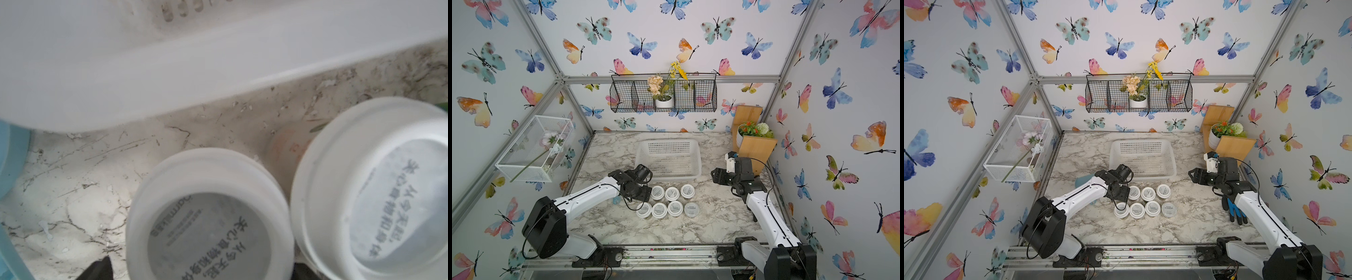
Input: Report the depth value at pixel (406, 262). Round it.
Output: Approximately 9 centimetres.
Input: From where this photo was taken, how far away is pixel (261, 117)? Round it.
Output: Approximately 15 centimetres.
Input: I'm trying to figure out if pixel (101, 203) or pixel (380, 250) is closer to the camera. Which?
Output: Pixel (380, 250).
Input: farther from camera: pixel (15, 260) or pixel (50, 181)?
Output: Pixel (50, 181).
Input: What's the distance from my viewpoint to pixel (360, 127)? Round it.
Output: Approximately 8 centimetres.
